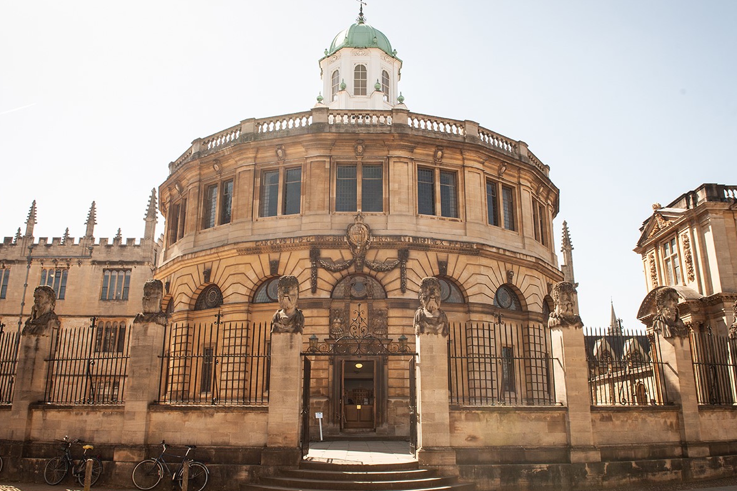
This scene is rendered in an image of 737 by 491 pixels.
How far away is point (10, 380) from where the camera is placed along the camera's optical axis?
17642mm

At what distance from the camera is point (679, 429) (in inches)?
620

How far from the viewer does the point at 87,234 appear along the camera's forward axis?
4949 cm

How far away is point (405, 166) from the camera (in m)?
25.1

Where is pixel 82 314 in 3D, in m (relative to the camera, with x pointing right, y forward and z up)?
(-23.31, 46.85, -5.60)

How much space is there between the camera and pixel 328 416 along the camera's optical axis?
70.4 feet

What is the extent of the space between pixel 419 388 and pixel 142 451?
7.10 meters

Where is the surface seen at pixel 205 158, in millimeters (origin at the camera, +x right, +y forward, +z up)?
(-7650, 27104, 4083)

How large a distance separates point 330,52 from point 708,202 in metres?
25.5

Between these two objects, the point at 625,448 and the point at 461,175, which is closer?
the point at 625,448

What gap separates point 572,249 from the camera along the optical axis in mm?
50688

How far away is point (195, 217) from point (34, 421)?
13.6 m

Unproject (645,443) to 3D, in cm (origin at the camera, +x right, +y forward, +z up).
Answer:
(733, 1530, -524)

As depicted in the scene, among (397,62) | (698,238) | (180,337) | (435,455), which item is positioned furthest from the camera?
(397,62)

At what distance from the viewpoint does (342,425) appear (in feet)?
70.7

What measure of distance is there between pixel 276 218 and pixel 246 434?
12.4 metres

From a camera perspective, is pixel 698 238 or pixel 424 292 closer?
pixel 424 292

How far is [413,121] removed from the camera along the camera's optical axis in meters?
25.9

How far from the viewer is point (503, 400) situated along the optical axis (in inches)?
642

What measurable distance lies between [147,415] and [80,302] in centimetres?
3727

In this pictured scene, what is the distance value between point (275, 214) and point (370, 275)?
17.5 feet

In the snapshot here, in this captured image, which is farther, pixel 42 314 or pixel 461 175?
pixel 461 175

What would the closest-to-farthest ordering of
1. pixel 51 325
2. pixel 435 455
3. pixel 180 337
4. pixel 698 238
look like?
pixel 435 455 < pixel 51 325 < pixel 180 337 < pixel 698 238
